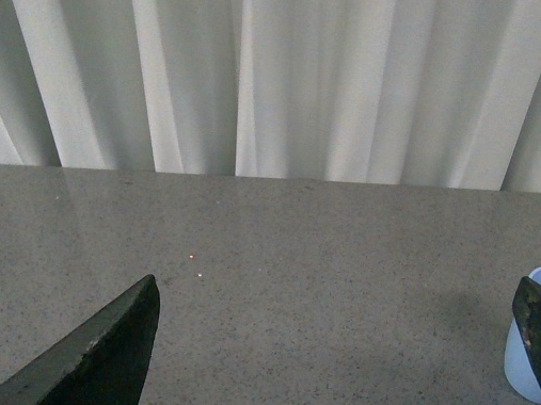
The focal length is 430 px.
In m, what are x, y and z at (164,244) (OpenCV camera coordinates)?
(-0.132, 0.053, 0.543)

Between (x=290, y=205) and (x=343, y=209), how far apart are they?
0.251 feet

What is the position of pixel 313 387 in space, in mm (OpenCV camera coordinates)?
(38, 163, 371)

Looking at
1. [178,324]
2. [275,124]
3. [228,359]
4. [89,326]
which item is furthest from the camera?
[275,124]

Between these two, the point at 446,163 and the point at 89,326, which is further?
the point at 446,163

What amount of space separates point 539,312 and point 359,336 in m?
0.351

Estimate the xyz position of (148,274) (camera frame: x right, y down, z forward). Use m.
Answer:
(-0.139, 0.083, 0.495)

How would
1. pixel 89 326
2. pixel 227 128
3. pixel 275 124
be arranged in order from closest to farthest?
pixel 89 326
pixel 275 124
pixel 227 128

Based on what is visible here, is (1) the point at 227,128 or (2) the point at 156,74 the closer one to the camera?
(2) the point at 156,74

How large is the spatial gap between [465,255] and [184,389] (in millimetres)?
372

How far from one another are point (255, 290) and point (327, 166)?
0.287 metres

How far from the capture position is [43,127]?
2.324 feet

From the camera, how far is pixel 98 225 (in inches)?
22.77

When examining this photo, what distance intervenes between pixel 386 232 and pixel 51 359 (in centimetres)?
53.4

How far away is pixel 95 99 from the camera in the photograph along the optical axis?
0.641 metres

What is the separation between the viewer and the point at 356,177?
680mm

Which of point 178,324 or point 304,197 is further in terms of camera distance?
point 304,197

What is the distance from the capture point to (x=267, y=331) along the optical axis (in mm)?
424

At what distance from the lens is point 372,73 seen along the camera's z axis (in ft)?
1.869

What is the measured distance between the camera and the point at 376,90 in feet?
1.917

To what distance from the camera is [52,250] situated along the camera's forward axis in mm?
532

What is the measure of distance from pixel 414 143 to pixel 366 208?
5.24 inches

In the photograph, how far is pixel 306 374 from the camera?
1.255 feet
